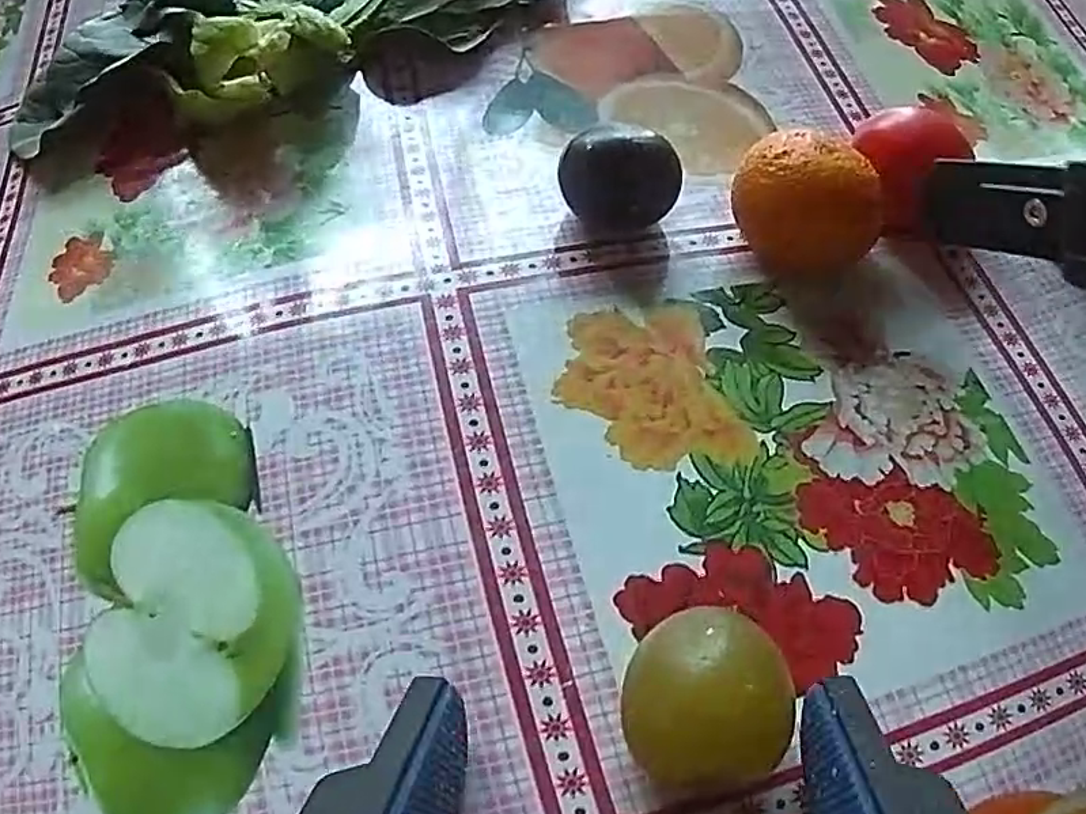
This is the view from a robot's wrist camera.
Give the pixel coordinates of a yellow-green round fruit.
(708, 695)
